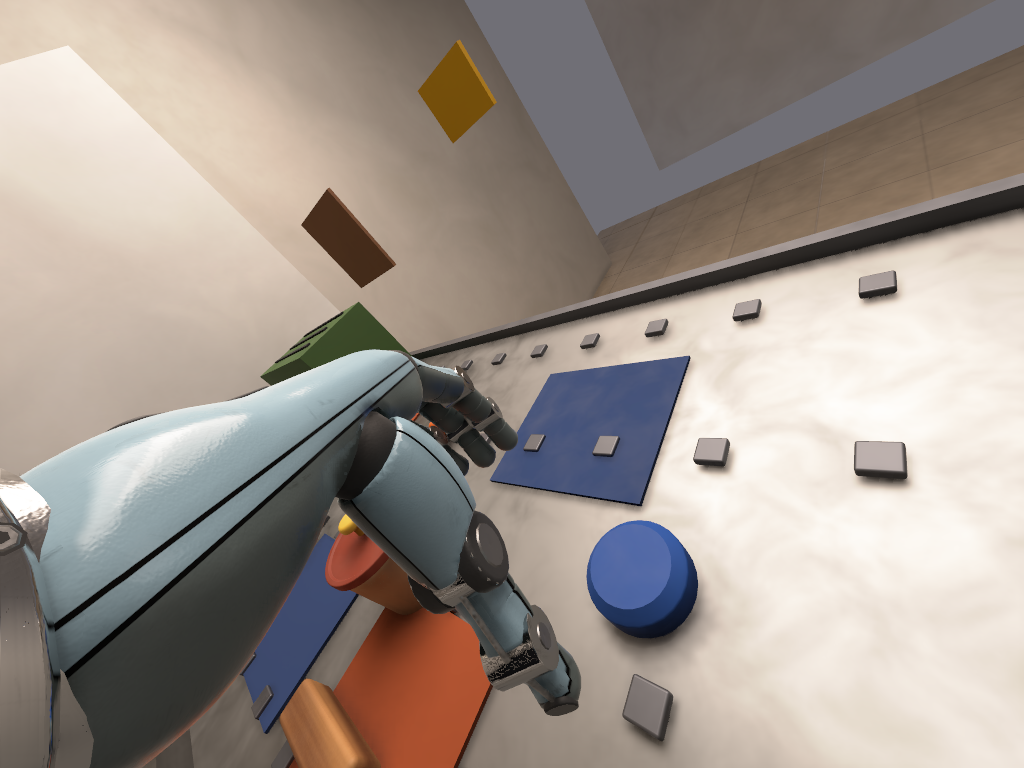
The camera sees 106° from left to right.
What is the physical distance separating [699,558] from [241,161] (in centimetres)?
192.6

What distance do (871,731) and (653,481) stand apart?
183 millimetres

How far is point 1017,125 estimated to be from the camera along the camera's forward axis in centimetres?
165.7

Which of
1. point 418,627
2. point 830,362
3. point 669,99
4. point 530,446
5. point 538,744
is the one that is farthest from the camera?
point 669,99

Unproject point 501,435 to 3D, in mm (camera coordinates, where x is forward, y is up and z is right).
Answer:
(237, -31, -6)

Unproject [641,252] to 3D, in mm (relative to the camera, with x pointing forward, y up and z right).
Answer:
(2990, 1008, 992)

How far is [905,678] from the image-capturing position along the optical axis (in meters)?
0.18

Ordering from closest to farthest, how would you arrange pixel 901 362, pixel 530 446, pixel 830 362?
pixel 901 362
pixel 830 362
pixel 530 446

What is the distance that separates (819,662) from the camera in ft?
0.67

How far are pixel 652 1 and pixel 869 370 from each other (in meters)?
4.37

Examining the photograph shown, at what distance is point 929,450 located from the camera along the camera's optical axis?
239mm

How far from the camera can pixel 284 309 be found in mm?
1139

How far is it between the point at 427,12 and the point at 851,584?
293.0 centimetres

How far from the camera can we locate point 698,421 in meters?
0.36

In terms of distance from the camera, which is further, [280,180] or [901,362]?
[280,180]

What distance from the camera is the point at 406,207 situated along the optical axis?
6.357 ft

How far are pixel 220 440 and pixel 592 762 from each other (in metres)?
0.29

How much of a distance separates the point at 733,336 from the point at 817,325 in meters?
0.07

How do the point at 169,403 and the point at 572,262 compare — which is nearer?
the point at 169,403

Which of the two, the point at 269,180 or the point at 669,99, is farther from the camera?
the point at 669,99

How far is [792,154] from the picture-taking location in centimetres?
265.1

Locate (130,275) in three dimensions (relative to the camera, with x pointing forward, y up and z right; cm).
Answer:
(92.5, 25.7, -90.4)

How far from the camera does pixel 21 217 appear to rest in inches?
32.26
